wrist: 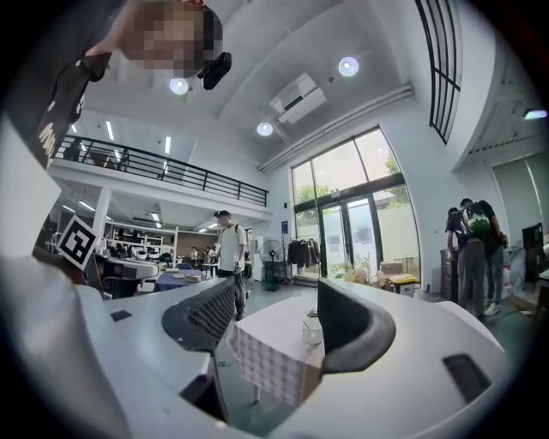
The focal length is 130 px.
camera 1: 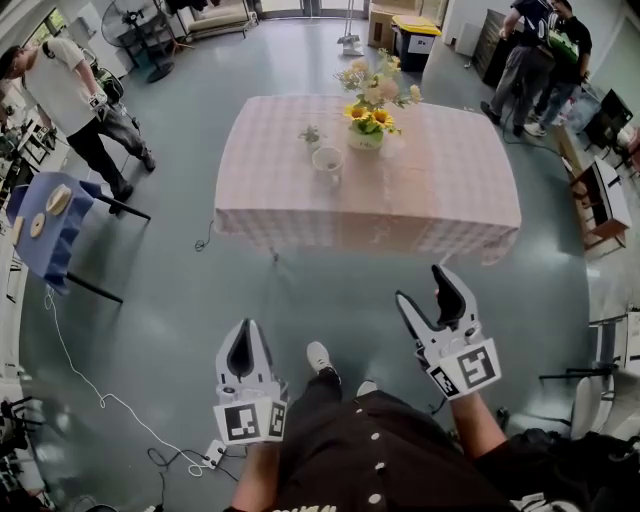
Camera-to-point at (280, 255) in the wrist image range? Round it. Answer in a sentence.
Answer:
The camera's distance to the point at (280, 255) in the wrist image comes out to 14 ft.
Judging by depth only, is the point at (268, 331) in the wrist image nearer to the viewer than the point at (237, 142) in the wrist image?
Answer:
yes
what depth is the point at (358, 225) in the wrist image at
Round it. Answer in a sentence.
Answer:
Along the camera's viewing axis, the point at (358, 225) in the wrist image is 10 ft out.
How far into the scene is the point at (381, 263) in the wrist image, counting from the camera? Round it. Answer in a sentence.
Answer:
The point at (381, 263) in the wrist image has a depth from the camera of 7 ft.
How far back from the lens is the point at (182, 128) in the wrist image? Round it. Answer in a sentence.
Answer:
Measured from the camera, the point at (182, 128) in the wrist image is 11 ft away.
